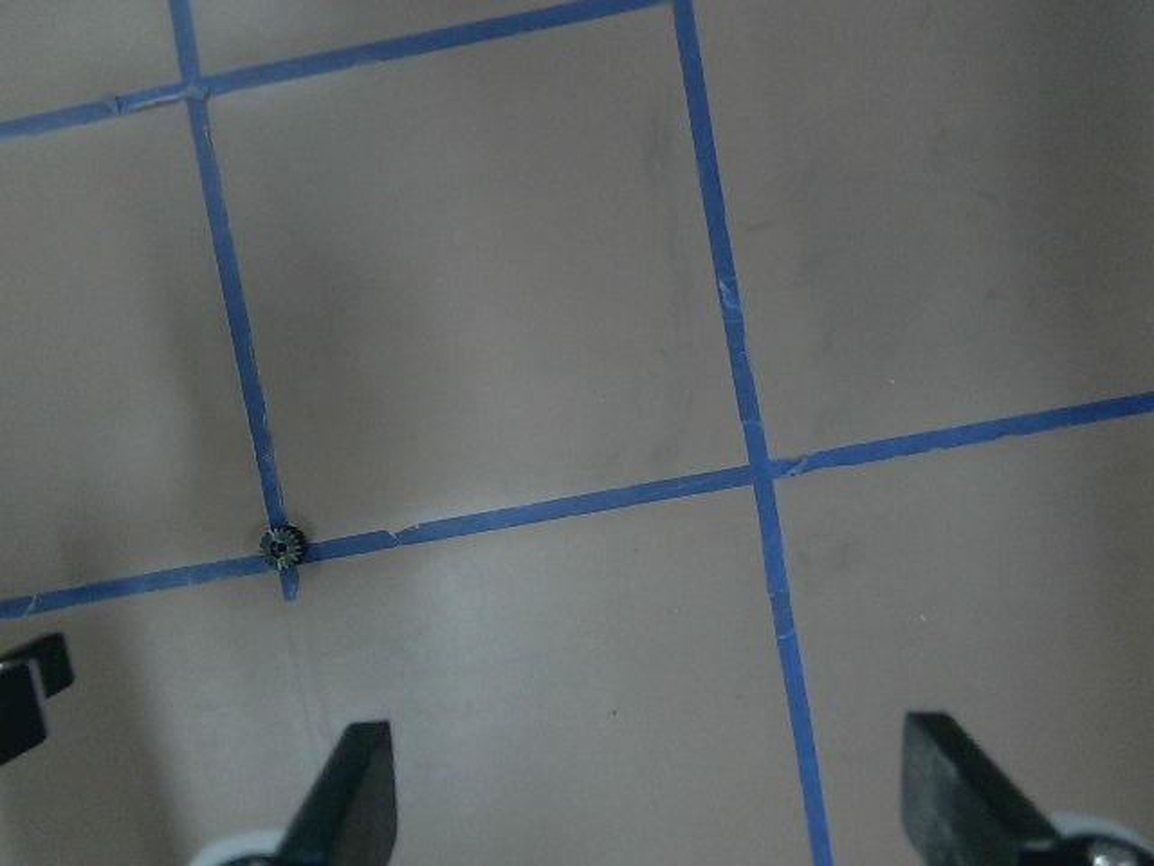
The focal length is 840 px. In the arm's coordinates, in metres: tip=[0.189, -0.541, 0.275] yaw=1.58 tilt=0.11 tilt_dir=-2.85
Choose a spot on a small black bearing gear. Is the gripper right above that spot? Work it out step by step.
Small black bearing gear: at (282, 545)
Where the gripper would land: (622, 541)
Error right in the picture ≈ -0.172 m
Error up in the picture ≈ 0.003 m
Picture right, in the arm's axes = (cos(yaw), sin(yaw)) = (cos(1.58), sin(1.58)) = (-0.009, 1.000)
Picture up, in the arm's axes = (-sin(yaw), cos(yaw)) = (-1.000, -0.009)
Move = error right × picture right + error up × picture up = -0.172 × (-0.009, 1.000) + 0.003 × (-1.000, -0.009) = (-0.001, -0.172) m
Goal = tip + move = (0.189, -0.541) + (-0.001, -0.172) = (0.188, -0.713) m
Distance to move = √((-0.001)² + (-0.172)²) = 0.172 m
Lined up (within 0.02 m)? 0.172 ≥ 0.02, so no
